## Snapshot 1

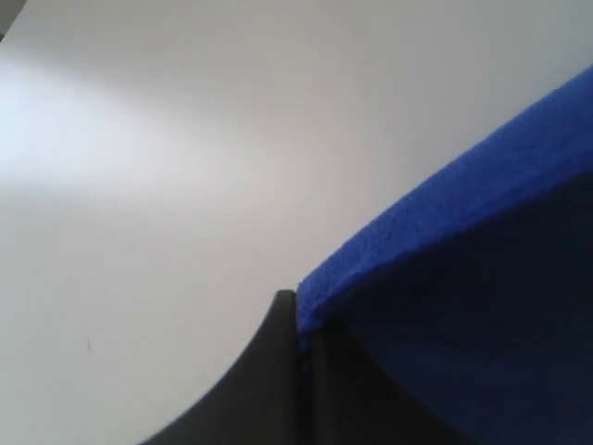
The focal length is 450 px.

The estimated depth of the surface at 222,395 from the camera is 7.2cm.
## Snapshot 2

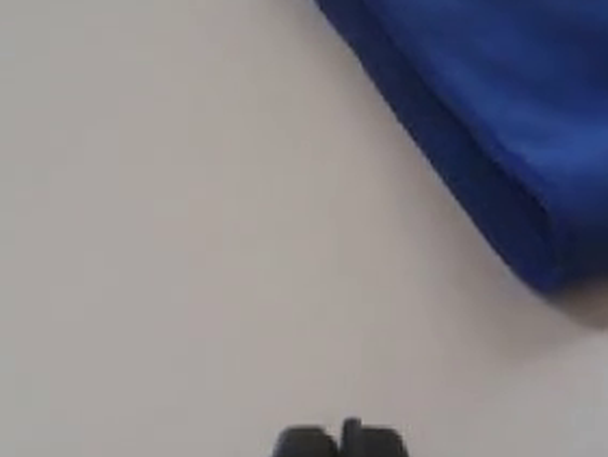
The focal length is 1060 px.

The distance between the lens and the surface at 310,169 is 29.4cm.
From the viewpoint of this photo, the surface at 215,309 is 26.3cm away.
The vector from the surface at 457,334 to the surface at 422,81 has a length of 8.1cm.
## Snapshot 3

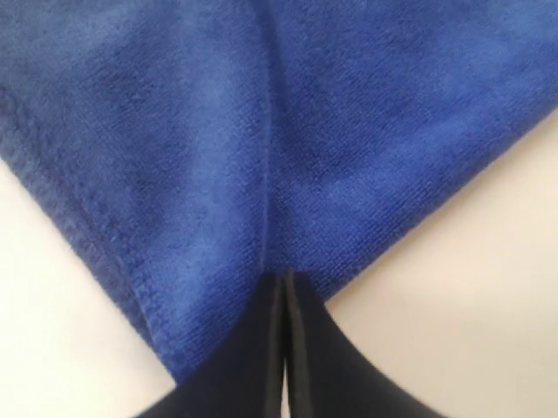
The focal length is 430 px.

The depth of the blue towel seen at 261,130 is 12.5cm.
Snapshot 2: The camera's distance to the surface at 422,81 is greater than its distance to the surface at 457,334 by 4.4cm.
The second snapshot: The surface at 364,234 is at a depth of 27.9cm.
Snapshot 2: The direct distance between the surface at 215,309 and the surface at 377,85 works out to 9.4cm.
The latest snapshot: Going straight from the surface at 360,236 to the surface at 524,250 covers 5.5cm.
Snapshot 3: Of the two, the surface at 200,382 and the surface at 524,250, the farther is the surface at 524,250.
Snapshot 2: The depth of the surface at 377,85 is 31.8cm.
